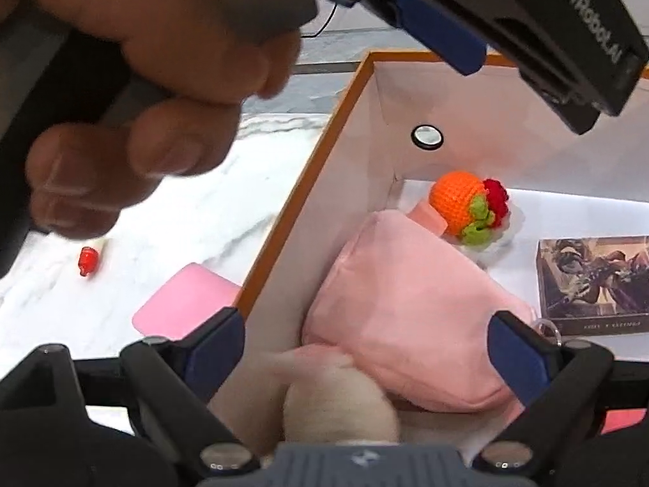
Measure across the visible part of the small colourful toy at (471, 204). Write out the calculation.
Physical size ~ 5.0 cm
Endpoints: (441, 177), (497, 228)
Size in pixels = sqrt((497 - 441)**2 + (228 - 177)**2) = 76 px
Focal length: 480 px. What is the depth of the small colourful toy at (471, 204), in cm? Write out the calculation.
Distance from the camera = focal length * physical size / size in pixels = 480 * 5.0 / 76 = 31.6 cm
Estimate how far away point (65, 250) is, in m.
0.399
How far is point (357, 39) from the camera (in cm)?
141.7
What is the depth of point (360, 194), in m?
0.301
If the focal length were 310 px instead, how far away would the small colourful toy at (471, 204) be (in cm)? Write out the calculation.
Distance from the camera = focal length * physical size / size in pixels = 310 * 5.0 / 76 = 20.4 cm
